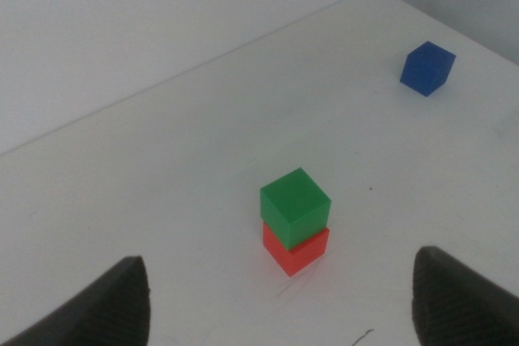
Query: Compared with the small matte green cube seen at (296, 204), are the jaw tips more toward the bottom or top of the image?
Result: bottom
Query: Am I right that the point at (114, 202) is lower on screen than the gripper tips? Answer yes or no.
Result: no
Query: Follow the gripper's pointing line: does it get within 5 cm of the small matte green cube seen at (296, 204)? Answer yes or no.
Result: no
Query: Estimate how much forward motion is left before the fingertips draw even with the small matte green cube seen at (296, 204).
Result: about 26.5 cm
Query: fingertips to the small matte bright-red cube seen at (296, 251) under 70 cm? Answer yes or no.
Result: yes
